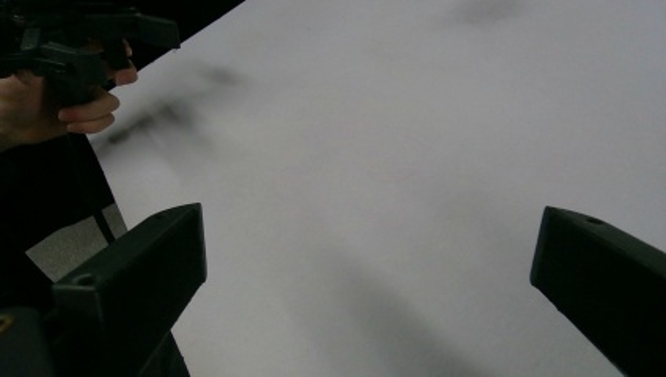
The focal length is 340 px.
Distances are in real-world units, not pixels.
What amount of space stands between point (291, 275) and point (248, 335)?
3.8 centimetres

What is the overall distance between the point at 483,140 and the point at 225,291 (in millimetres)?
177

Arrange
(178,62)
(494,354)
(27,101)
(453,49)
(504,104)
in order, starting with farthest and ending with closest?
1. (178,62)
2. (27,101)
3. (453,49)
4. (504,104)
5. (494,354)

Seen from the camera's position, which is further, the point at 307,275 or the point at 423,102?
the point at 423,102

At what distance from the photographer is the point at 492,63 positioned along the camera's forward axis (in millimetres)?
240

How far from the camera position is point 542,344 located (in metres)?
0.130

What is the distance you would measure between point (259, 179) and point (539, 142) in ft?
0.599

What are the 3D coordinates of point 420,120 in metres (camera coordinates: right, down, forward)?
(0.060, -0.046, 0.232)

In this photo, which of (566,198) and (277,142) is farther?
(277,142)

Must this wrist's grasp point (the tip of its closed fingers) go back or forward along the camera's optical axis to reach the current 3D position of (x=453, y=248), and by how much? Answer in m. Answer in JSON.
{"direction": "forward", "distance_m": 0.055}

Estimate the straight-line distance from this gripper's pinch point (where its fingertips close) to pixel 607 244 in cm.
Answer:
6.4

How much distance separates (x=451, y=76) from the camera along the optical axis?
0.249 m

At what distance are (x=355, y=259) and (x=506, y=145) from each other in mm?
107

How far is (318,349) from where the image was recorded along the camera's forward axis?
161 millimetres

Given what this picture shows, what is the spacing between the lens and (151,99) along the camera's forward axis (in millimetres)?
432

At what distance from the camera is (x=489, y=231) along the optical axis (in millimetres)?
166

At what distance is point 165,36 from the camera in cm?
32.2

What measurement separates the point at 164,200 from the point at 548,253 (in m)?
0.279

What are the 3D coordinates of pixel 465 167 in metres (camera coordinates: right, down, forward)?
(0.076, -0.012, 0.194)

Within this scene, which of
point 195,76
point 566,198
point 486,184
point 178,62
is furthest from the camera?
point 178,62

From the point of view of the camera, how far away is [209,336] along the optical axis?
18.7 cm

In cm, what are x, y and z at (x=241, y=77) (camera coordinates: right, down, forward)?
(-10.2, -12.3, 37.9)

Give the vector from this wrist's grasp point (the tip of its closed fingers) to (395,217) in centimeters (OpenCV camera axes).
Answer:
(2.6, 1.0, 7.9)

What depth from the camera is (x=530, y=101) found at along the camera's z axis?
0.207 metres

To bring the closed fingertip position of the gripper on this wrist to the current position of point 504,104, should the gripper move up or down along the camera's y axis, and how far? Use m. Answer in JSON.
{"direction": "up", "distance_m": 0.059}

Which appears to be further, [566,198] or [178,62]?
[178,62]

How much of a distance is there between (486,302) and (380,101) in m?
0.165
